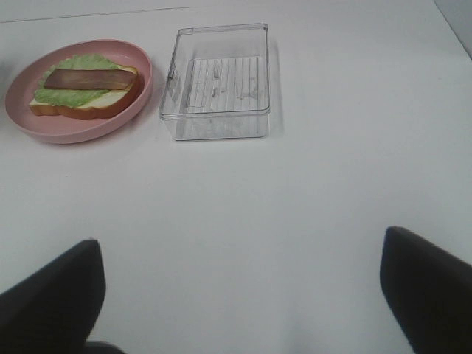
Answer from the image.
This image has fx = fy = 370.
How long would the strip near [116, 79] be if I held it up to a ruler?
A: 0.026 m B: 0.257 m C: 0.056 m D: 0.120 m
D
